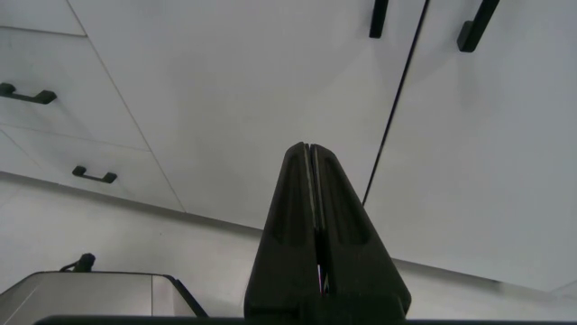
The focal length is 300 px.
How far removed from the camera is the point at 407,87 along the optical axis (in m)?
0.34

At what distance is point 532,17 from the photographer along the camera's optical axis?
0.26 meters

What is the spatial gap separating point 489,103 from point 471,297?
0.56m

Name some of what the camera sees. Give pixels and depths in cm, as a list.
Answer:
- cabinet doors [225,90]: 39.4 cm

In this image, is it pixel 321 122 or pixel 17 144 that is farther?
pixel 17 144

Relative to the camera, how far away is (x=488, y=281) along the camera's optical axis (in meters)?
0.71

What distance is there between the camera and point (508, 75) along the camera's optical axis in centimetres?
30.1

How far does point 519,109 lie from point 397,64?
0.15 meters

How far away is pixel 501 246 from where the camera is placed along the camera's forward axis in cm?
53.8

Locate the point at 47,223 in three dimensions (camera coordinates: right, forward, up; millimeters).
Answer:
(-670, 812, -167)

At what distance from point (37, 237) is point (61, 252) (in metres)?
0.10

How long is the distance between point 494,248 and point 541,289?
17.6 cm

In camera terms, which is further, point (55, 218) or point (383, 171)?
point (55, 218)

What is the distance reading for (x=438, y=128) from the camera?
14.68 inches

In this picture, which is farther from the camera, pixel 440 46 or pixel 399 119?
pixel 399 119

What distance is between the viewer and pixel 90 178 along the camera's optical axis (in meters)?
0.65

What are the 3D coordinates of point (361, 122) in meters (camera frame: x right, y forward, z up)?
(0.097, 0.391, 0.054)

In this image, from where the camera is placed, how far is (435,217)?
20.36 inches
